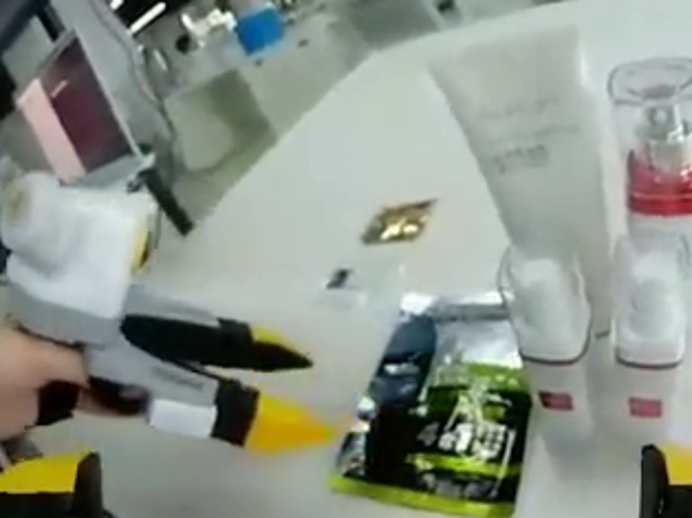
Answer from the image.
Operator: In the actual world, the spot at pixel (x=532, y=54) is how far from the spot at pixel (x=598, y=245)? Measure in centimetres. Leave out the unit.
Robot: 9.0
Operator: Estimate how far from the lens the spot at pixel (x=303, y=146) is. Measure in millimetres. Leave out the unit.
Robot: 792
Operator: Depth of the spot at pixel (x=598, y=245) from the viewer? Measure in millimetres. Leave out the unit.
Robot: 186
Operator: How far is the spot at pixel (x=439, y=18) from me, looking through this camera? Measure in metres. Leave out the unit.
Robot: 1.824
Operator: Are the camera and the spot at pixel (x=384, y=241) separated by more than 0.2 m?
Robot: yes
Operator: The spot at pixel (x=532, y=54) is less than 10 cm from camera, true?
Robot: no
